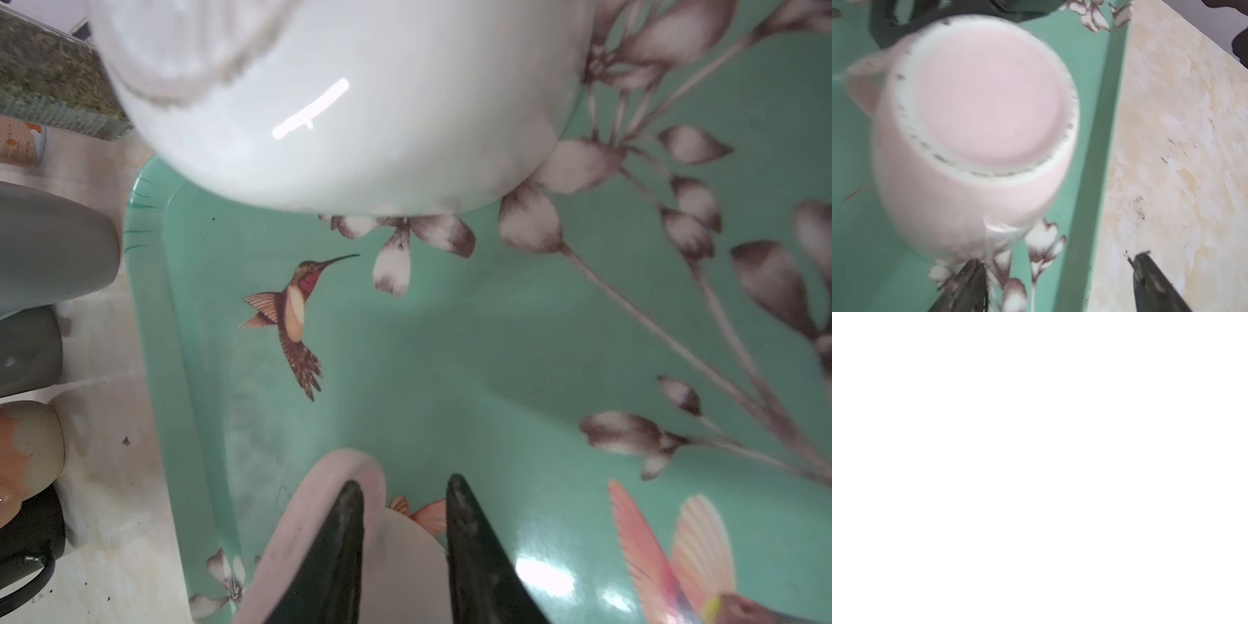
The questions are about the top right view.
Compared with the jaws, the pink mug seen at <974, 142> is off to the left.
